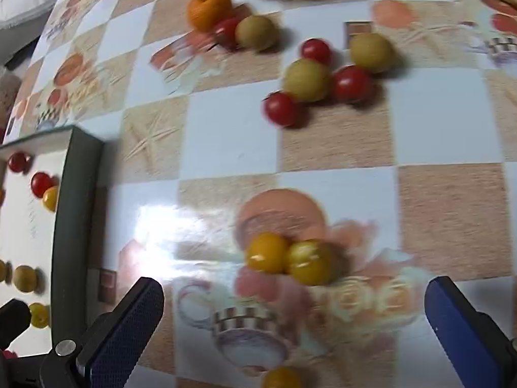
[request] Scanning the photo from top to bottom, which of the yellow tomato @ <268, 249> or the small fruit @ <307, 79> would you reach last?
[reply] the yellow tomato
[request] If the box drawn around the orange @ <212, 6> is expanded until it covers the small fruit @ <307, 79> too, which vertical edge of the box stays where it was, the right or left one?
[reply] left
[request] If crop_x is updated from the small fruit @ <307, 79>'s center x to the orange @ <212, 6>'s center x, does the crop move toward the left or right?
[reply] left
